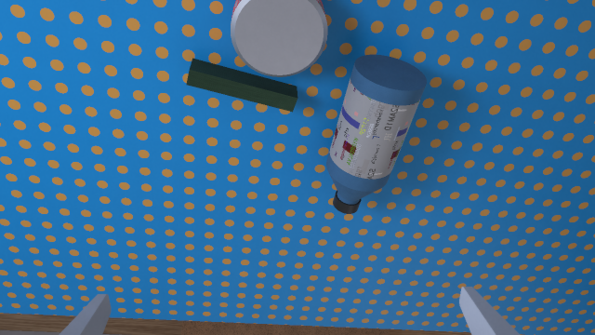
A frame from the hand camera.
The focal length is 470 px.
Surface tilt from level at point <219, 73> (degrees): 89
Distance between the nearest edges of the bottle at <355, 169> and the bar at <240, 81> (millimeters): 45
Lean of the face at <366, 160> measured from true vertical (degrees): 80
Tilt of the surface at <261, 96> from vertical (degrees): 90
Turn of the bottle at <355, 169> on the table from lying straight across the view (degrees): 79
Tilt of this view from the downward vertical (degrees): 39
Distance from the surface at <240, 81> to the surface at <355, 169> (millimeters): 141
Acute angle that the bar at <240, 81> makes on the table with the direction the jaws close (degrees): 18
